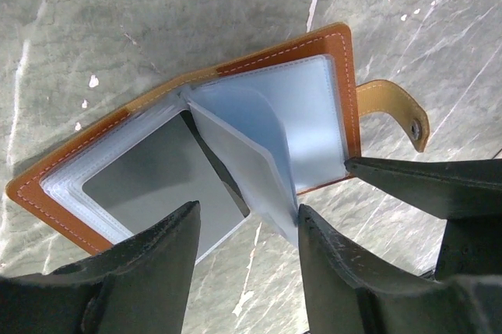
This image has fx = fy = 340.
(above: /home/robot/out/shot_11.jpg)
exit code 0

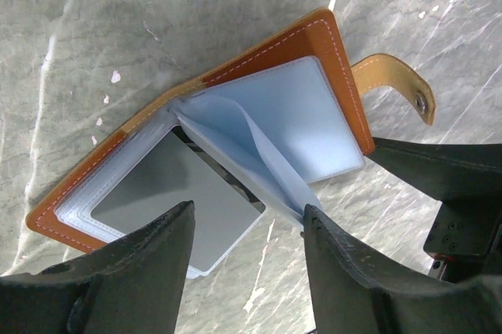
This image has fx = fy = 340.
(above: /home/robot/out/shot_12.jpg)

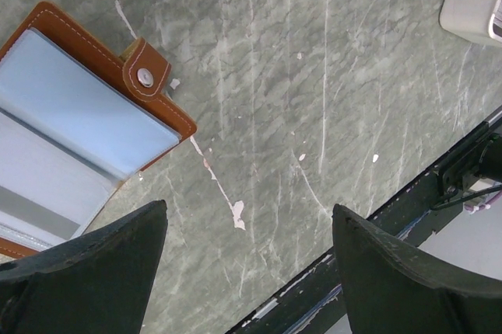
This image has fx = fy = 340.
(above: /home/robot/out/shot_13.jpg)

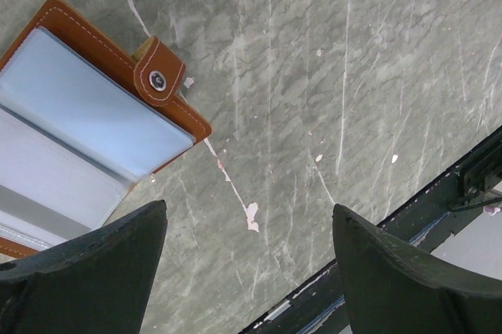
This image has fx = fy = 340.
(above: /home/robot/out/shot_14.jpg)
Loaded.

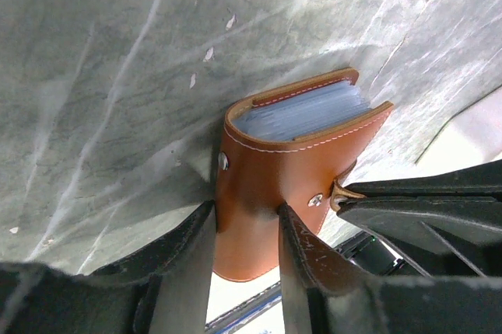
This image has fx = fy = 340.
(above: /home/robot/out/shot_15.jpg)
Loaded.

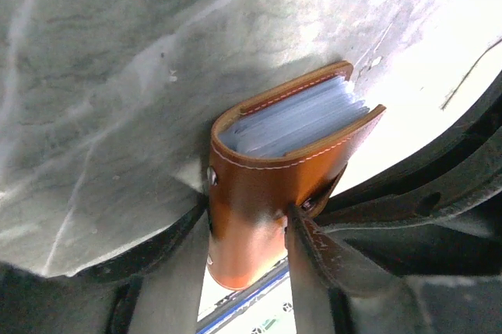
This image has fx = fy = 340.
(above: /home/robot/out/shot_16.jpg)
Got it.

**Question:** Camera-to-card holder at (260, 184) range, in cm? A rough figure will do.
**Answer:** 12 centimeters.

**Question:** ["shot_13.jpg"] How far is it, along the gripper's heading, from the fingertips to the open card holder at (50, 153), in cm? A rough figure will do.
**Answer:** 6 centimeters.

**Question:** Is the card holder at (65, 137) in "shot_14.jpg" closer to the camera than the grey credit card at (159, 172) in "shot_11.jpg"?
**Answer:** No.

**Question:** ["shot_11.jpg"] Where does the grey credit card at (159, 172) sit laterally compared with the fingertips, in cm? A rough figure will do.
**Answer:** Left 4 centimeters.

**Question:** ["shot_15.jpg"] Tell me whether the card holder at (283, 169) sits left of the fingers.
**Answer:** No.

